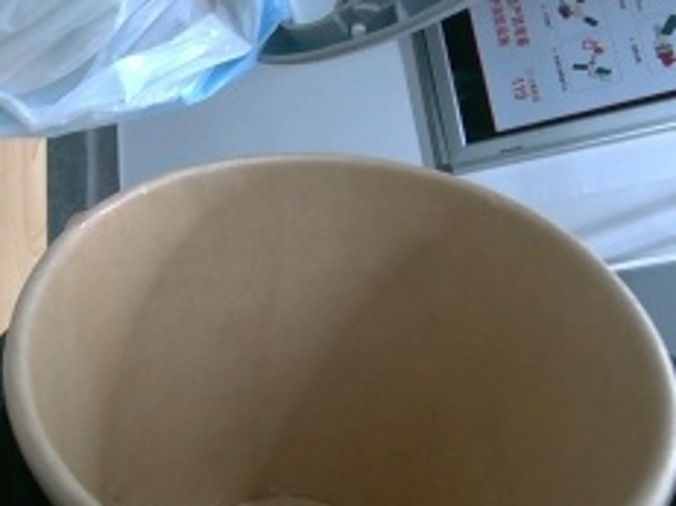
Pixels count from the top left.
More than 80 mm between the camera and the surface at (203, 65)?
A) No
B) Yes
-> B
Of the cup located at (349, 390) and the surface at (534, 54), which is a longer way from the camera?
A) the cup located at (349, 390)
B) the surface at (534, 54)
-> B
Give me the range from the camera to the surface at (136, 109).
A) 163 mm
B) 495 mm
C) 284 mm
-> A
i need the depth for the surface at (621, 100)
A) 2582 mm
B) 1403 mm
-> B
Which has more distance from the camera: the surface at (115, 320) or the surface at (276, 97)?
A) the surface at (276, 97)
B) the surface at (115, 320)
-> A
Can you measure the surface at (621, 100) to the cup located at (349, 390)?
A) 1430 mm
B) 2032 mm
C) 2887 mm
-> A
